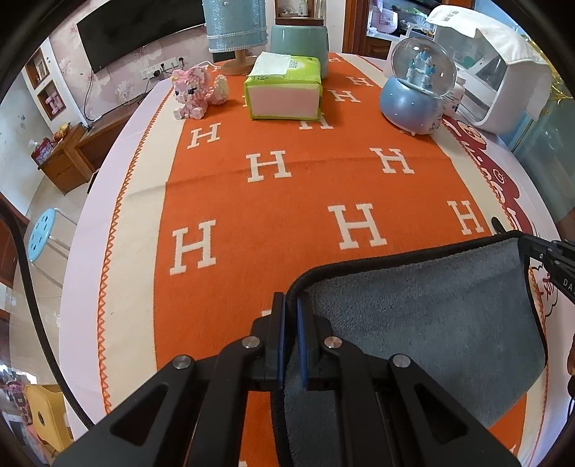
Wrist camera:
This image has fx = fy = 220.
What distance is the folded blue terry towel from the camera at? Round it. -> I don't see the folded blue terry towel anywhere in the frame.
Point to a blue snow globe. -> (417, 93)
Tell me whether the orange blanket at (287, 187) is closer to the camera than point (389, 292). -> Nope.
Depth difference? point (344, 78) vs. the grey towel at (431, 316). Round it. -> 8 in.
